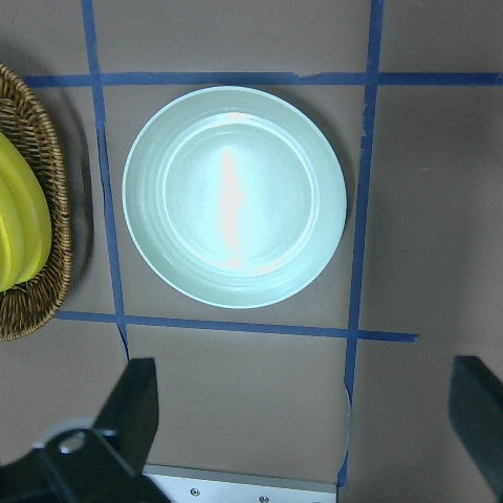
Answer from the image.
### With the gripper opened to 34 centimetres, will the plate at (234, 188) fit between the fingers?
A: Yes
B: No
A

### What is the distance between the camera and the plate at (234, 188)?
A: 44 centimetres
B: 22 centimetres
A

